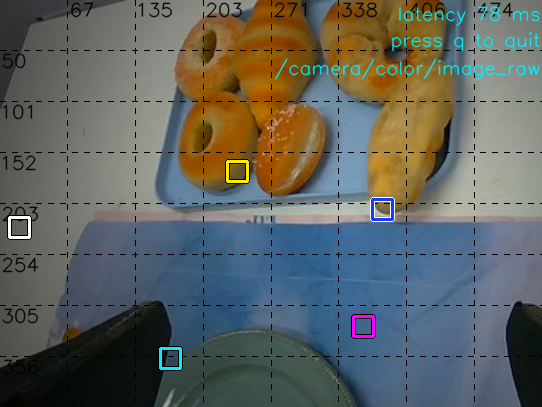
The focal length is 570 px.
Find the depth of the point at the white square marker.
About 27.9 inches

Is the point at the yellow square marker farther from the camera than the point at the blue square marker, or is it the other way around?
The point at the yellow square marker

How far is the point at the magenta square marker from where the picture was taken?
About 16.5 inches

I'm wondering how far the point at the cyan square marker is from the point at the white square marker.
About 12.2 inches

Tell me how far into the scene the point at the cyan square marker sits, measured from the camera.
About 20.0 inches

